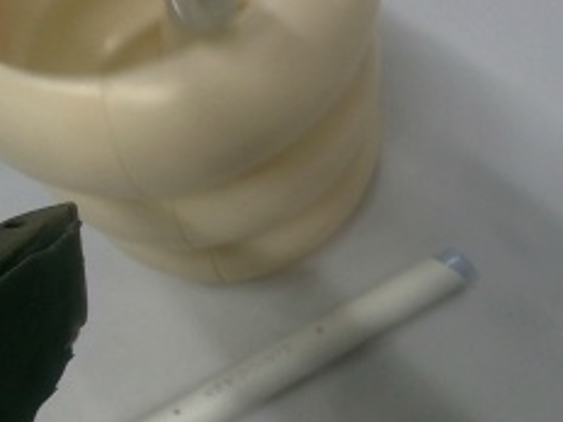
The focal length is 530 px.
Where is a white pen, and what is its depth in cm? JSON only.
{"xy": [277, 374], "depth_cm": 15.3}
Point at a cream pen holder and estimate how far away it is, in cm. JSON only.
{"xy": [168, 137], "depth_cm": 9.6}
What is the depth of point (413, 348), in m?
0.159
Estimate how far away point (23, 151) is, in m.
0.102
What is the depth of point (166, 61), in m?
0.092
